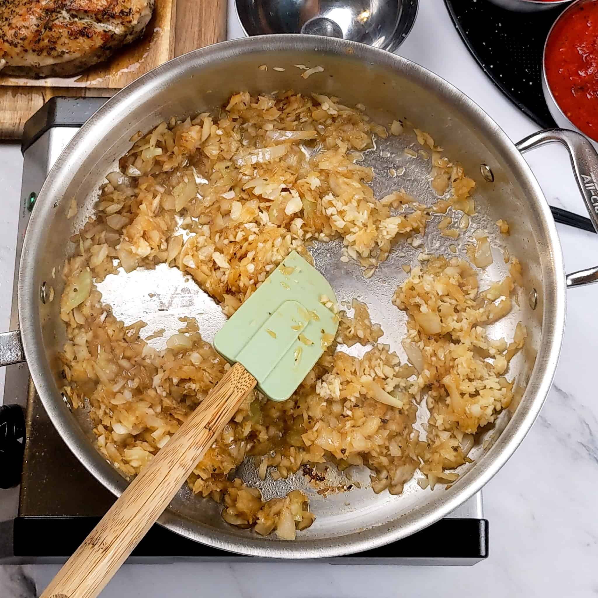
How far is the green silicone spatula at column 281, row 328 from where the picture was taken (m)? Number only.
0.490
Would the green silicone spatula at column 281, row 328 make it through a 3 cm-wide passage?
No
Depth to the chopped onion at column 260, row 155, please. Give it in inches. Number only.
21.1
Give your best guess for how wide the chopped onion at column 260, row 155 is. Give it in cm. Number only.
0.9
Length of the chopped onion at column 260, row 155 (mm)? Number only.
34
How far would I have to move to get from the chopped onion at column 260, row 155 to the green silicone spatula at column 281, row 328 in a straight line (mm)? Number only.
120
